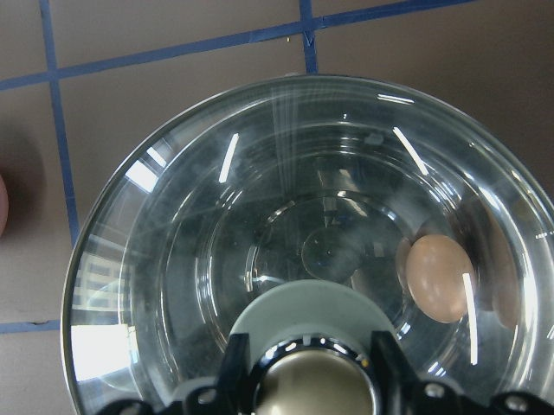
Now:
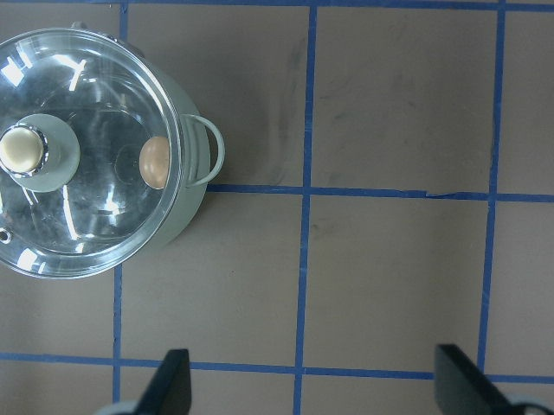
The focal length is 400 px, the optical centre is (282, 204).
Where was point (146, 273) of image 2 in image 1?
out of view
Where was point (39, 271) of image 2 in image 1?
out of view
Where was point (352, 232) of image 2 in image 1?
out of view
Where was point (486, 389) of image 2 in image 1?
on the gripper
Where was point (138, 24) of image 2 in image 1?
[334, 59]
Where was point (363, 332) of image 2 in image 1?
out of view
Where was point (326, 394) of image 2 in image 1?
out of view
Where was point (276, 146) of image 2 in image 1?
out of view
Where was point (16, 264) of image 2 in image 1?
out of view
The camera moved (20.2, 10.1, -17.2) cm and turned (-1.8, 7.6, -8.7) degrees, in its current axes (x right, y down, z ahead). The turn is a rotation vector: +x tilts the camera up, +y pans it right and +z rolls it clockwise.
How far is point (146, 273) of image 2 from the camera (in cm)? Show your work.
Same point in image 1: out of view, so can't triangulate
Depth ≈ 52.6 cm
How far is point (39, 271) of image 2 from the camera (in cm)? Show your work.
Same point in image 1: out of view, so can't triangulate
Depth ≈ 38.8 cm
